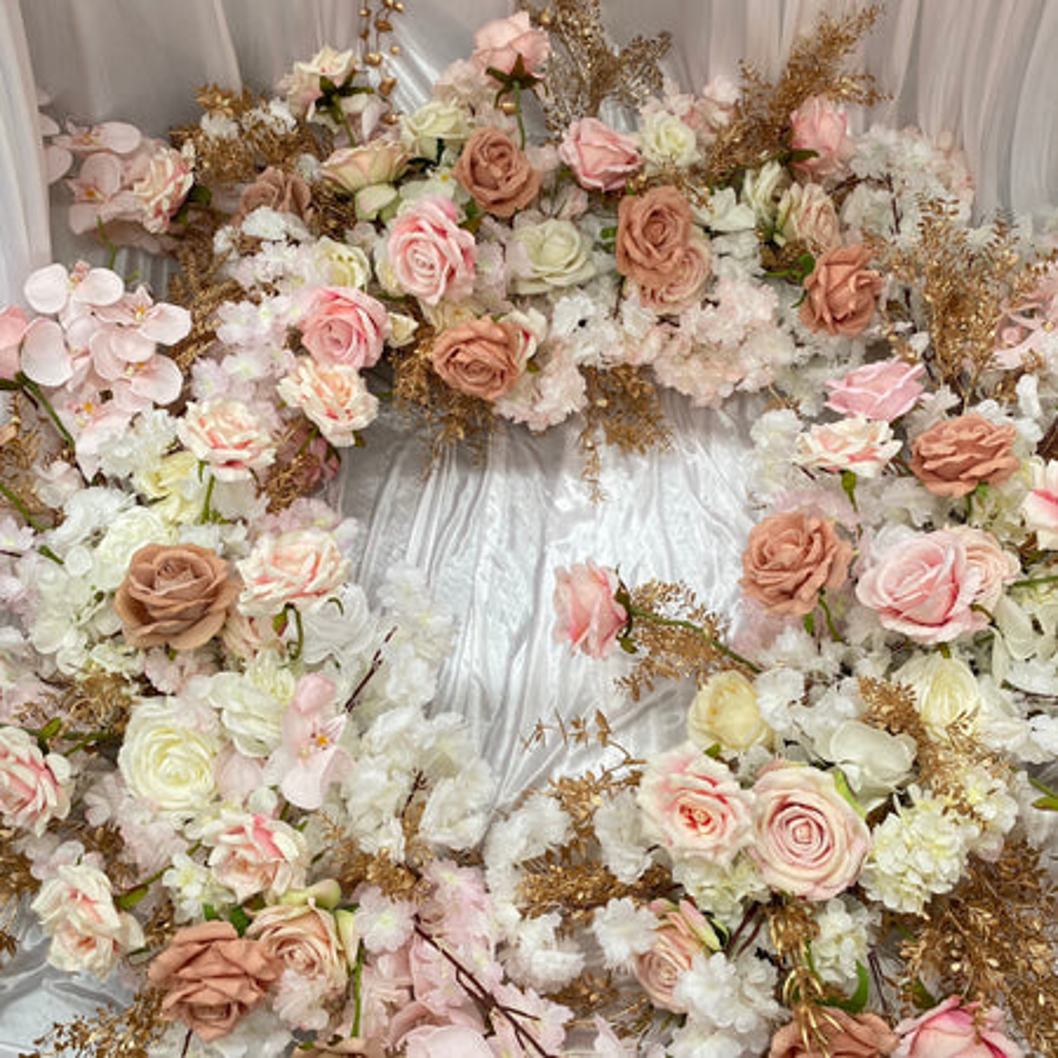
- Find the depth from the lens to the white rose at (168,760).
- roughly 1.34 m
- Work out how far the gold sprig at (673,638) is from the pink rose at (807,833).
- roughly 0.19 m
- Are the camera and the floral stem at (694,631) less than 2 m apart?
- yes
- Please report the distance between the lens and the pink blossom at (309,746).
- roughly 1.32 m
